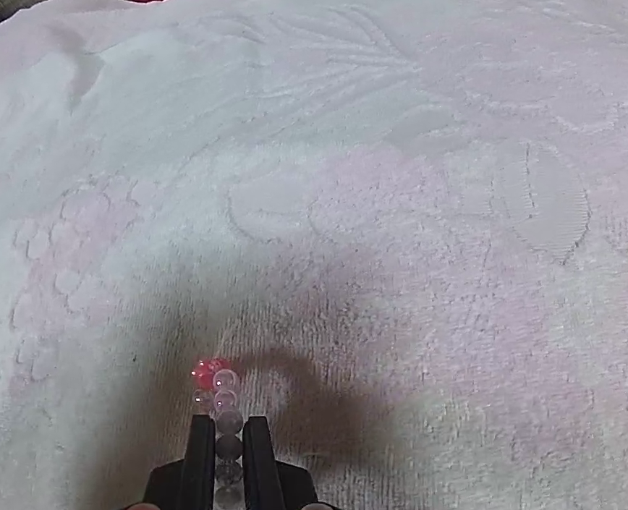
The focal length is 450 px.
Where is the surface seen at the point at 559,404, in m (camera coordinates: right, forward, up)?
(0.081, 0.121, -0.043)

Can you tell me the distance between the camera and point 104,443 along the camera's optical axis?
0.474 ft

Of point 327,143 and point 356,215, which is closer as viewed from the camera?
point 356,215

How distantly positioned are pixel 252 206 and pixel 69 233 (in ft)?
0.364

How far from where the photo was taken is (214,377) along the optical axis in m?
0.141

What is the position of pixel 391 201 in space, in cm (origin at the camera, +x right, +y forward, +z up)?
(3.1, 17.7, 2.2)

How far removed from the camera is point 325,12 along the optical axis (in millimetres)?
306

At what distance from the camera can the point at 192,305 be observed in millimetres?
172

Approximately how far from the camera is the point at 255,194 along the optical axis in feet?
0.639

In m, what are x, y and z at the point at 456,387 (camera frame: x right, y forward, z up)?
(0.046, 0.132, -0.040)

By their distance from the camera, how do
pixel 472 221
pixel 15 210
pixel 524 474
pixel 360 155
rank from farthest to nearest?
pixel 15 210
pixel 360 155
pixel 472 221
pixel 524 474

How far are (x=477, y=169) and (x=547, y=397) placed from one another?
0.315 ft

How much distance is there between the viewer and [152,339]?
0.550ft

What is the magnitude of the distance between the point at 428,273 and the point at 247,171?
9.7 cm

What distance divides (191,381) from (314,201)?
88 mm

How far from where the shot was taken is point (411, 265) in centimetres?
16.0

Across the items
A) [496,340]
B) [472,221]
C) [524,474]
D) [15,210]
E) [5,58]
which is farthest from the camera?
[5,58]

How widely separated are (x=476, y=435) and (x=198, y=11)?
0.431m

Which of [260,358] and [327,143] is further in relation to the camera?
[327,143]

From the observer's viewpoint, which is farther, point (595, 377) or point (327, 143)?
point (327, 143)

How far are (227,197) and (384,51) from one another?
0.139 m

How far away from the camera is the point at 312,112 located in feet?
0.729

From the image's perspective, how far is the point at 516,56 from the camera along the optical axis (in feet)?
0.742
